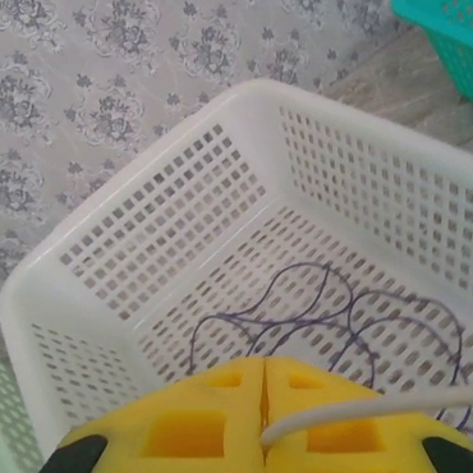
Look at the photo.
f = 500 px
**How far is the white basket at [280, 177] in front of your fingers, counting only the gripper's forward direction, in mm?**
333

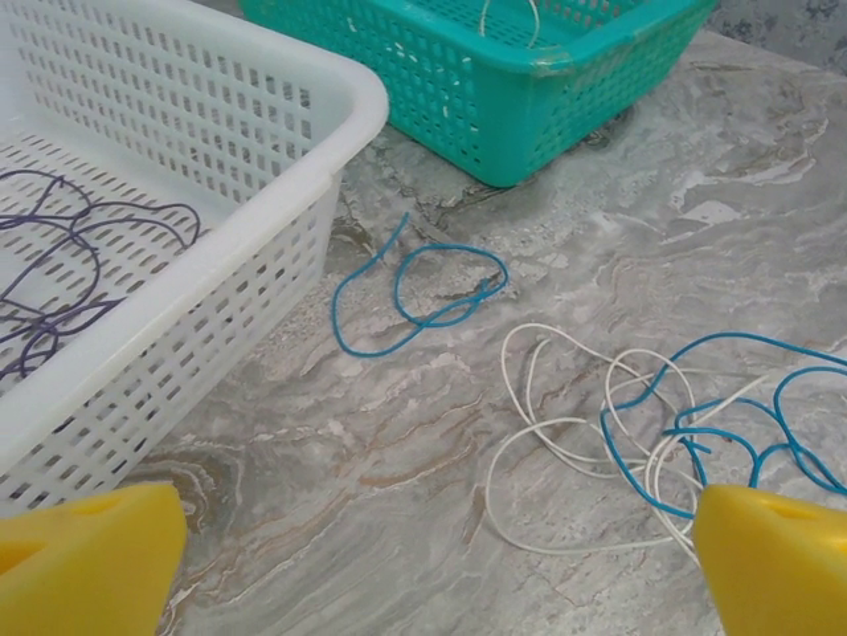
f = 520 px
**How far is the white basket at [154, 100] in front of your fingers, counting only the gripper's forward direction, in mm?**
239

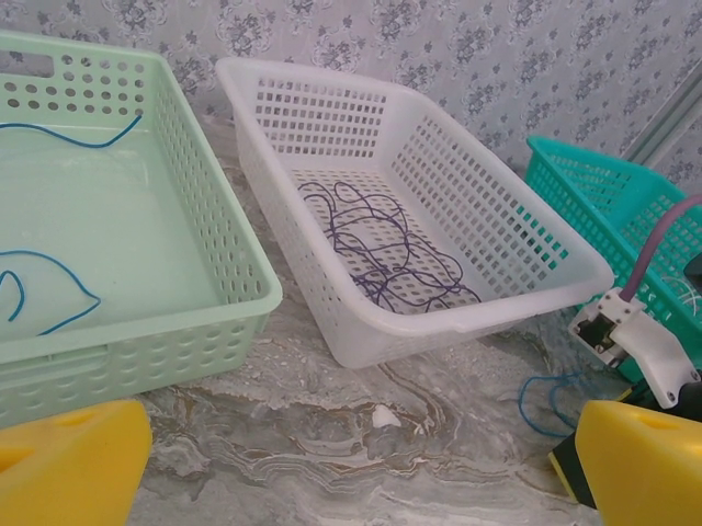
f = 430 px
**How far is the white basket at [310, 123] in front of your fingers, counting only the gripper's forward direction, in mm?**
429

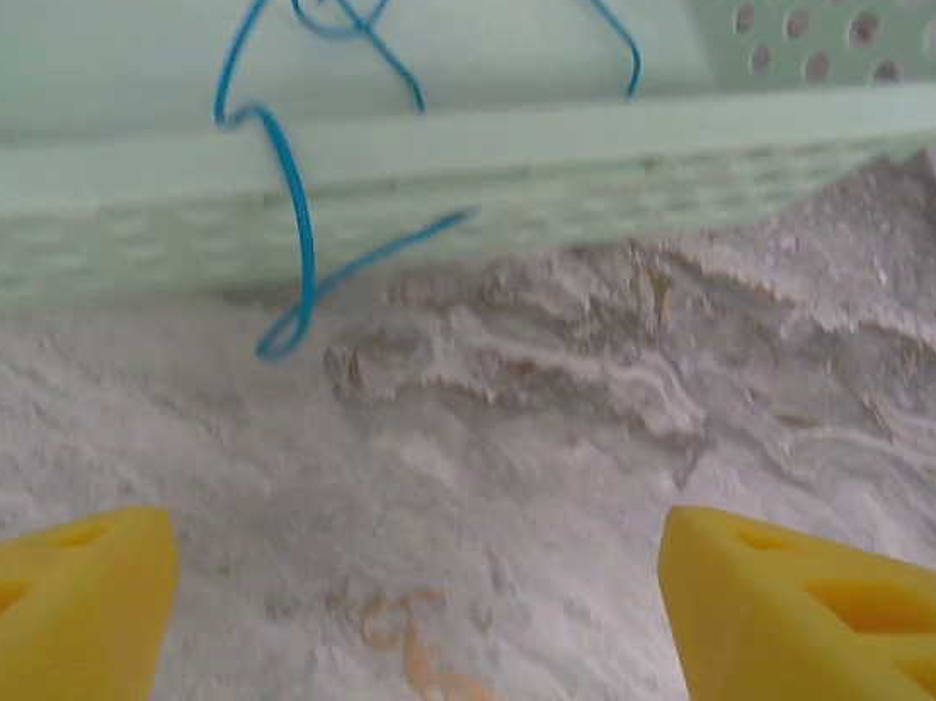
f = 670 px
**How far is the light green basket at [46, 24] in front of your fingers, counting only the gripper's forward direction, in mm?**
133

